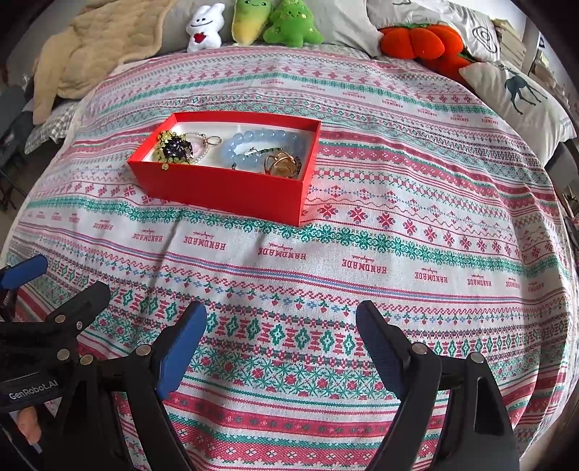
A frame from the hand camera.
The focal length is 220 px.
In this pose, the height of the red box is 0.05 metres.
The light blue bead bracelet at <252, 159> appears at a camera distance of 0.19 metres.
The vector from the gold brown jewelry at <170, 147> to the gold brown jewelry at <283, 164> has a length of 0.12 metres.
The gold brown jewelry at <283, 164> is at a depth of 0.18 metres.
